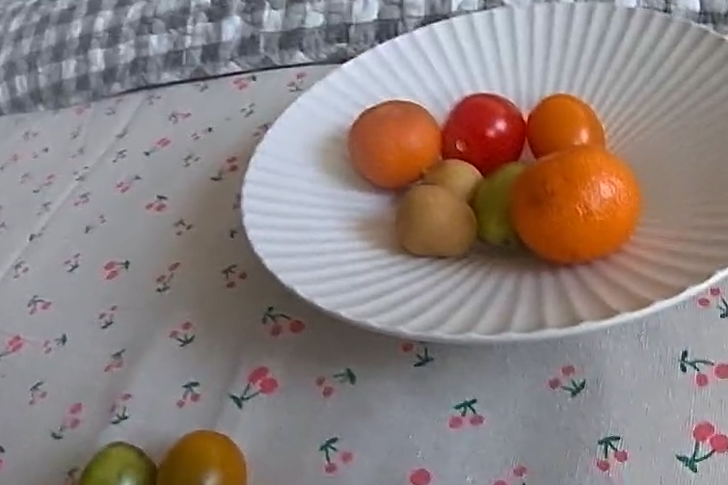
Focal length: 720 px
Prompt: Would swinging the camera left bring the red tomato at (x=484, y=126) closer to the middle of the image?
Response: No

Prompt: If the image were mistakenly rotated a full 360 degrees, which side of centre would the red tomato at (x=484, y=126) land on, left or right?
Response: Right

Prompt: Would a gripper entering from the left border of the photo reach the large orange at (x=576, y=205) sooner than one entering from the right border?
Response: No

